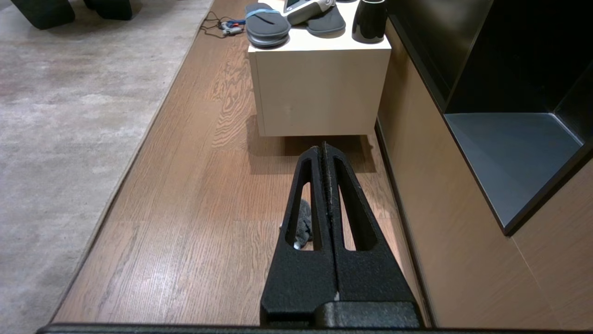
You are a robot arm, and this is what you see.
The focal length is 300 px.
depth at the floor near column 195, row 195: 0.97 m
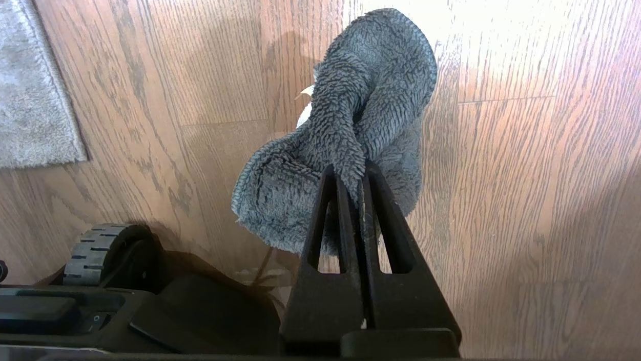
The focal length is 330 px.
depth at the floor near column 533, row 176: 0.48 m
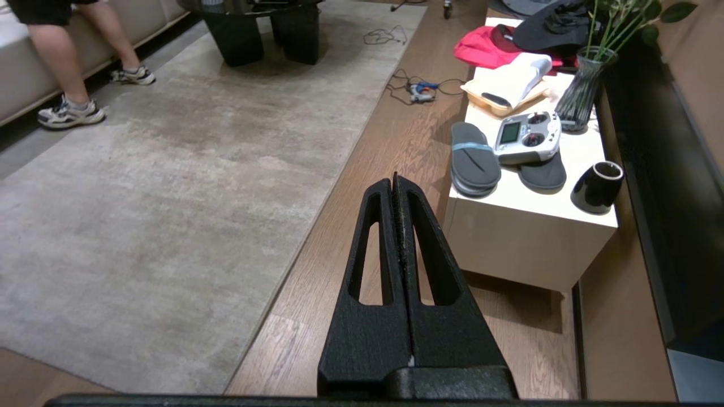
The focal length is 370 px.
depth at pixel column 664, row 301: 0.70 m
